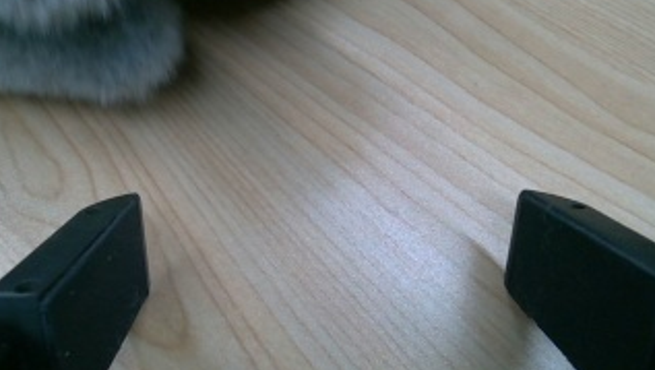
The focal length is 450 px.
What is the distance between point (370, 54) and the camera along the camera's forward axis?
0.136m

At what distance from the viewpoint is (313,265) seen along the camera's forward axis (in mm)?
104

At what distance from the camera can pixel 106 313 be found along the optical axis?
0.063m

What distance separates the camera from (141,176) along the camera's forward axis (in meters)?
0.111

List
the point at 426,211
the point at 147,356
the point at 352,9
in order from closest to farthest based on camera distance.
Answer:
1. the point at 147,356
2. the point at 426,211
3. the point at 352,9

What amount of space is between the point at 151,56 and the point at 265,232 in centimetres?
5.4

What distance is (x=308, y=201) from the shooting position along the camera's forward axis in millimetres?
112

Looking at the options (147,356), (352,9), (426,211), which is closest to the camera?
(147,356)

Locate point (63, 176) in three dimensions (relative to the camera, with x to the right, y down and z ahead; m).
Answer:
(-0.068, -0.002, 0.109)

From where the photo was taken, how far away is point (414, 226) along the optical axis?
0.111 metres

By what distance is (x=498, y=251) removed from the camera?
110 mm

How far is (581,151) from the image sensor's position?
12.5cm

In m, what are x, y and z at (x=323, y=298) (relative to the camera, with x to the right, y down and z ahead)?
(-0.001, 0.025, 0.101)

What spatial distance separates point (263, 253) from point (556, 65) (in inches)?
4.08

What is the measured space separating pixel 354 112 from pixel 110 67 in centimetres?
6.6

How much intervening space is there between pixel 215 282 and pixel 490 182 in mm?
73

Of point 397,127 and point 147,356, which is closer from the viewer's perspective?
point 147,356

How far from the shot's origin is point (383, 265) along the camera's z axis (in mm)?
106

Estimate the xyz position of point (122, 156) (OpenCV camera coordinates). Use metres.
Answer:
(-0.054, -0.008, 0.113)

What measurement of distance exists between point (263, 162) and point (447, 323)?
0.058 m

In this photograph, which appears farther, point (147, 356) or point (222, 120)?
point (222, 120)

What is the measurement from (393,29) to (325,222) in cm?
6.9

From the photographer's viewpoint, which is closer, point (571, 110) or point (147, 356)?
point (147, 356)
